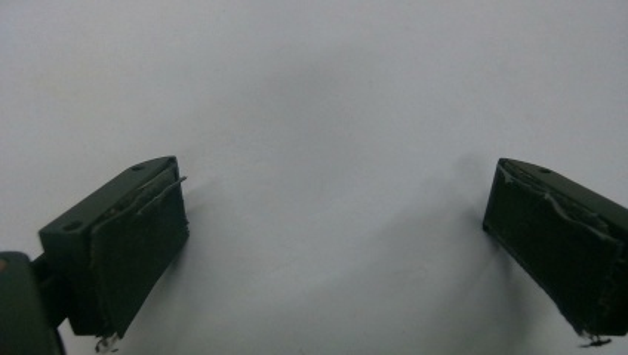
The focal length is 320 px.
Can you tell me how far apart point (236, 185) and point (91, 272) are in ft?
0.17

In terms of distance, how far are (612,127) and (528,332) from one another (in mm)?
82

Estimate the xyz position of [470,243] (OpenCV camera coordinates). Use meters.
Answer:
(0.047, 0.020, 0.096)

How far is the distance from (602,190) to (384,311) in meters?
0.08

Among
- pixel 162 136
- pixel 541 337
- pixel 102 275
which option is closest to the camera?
pixel 102 275

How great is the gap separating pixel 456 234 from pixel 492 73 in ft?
0.23

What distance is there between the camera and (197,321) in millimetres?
86

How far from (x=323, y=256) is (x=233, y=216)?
0.098ft

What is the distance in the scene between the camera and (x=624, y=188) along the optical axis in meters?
0.10

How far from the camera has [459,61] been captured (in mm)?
126

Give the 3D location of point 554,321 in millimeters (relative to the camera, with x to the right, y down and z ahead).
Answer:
(66, 40, 88)

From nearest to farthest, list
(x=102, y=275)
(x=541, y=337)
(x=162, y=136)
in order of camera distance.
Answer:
(x=102, y=275), (x=541, y=337), (x=162, y=136)

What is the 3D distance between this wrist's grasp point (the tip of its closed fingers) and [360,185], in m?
0.01

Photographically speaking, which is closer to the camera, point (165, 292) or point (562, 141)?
point (165, 292)

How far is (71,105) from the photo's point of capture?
11.4 cm

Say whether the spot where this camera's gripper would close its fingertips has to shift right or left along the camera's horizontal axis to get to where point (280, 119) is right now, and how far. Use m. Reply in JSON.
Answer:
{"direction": "left", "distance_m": 0.022}

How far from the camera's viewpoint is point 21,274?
50mm

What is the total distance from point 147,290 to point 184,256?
0.079 ft

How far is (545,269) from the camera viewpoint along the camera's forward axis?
0.223 ft

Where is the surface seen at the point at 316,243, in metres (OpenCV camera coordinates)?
(0.001, 0.019, 0.095)

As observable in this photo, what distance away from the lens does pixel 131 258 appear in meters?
0.07

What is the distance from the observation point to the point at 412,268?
0.09 meters

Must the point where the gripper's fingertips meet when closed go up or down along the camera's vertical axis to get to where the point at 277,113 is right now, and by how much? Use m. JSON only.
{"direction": "up", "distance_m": 0.025}

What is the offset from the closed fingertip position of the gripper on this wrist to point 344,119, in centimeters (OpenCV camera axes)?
(0.1, -2.3, 0.2)

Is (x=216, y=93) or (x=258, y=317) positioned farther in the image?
(x=216, y=93)

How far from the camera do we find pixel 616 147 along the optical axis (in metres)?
0.11

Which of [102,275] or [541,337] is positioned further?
[541,337]
